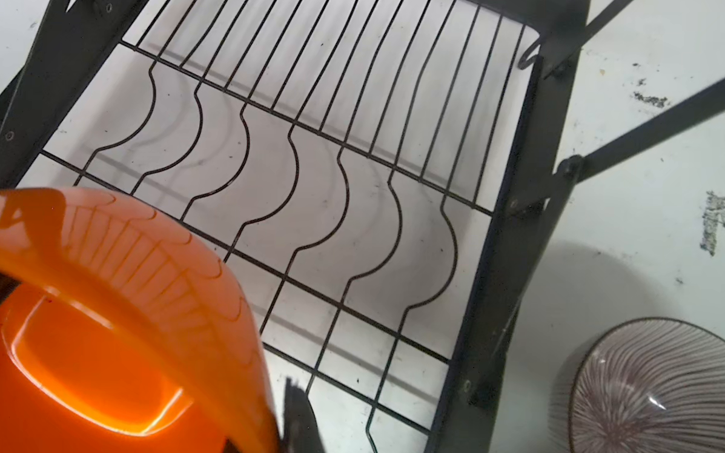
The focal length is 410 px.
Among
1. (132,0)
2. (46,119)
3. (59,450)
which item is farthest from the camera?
(132,0)

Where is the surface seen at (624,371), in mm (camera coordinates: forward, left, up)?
(280, -142, -74)

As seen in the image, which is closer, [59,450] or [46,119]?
[59,450]

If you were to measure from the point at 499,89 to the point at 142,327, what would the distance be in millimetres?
313

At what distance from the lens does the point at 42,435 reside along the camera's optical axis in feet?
0.409

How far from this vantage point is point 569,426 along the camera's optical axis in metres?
0.224

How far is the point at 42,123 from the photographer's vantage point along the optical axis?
204 millimetres

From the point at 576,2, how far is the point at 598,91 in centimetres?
8.4

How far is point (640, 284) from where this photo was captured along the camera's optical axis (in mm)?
322

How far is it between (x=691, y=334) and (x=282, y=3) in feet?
1.011

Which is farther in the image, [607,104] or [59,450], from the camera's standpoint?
[607,104]

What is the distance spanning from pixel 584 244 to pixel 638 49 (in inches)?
6.83

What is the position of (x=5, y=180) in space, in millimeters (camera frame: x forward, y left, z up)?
(199, 208, 24)

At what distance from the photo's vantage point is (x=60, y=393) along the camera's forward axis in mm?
130

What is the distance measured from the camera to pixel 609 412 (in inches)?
11.07

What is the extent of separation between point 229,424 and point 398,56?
0.274 m

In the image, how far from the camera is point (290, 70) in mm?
275

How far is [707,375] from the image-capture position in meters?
0.267

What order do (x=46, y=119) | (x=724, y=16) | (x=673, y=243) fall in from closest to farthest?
1. (x=46, y=119)
2. (x=673, y=243)
3. (x=724, y=16)

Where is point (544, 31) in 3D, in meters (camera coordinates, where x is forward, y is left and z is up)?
(0.319, -0.128, 0.135)

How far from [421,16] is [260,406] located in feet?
0.973

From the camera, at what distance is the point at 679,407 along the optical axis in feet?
0.919
